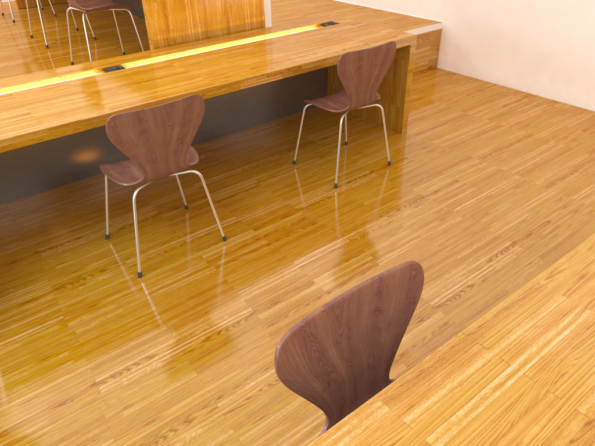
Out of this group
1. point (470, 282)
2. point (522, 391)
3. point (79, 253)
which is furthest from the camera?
point (79, 253)

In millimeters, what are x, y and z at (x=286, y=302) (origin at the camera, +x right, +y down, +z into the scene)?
(-44, 307, 1992)

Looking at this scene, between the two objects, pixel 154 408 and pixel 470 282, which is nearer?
pixel 154 408

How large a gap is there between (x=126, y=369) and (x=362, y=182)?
5.15 feet

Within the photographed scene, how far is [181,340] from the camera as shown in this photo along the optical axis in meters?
1.83

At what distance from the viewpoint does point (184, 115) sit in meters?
1.95

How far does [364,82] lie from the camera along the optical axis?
254 centimetres

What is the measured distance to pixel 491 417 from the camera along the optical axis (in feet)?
2.80

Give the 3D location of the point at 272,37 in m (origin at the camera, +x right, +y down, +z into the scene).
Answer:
(-0.15, -1.11, 3.09)

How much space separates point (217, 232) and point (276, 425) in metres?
1.08

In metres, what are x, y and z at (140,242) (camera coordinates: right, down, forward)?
(-0.72, 0.09, 2.34)

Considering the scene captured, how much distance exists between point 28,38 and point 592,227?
415 centimetres

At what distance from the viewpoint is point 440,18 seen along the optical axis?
4.27 meters

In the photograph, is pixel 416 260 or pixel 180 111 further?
pixel 416 260

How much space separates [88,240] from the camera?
7.77ft

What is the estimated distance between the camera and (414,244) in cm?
229

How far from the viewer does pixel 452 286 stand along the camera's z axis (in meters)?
2.05

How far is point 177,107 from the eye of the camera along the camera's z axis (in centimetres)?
190

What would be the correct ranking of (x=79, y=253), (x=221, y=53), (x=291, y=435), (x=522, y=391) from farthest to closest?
(x=221, y=53) > (x=79, y=253) > (x=291, y=435) > (x=522, y=391)

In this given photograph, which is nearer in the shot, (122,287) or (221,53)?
(122,287)

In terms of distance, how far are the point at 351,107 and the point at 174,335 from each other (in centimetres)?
143

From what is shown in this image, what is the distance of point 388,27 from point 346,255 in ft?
8.56

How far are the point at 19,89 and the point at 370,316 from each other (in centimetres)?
211
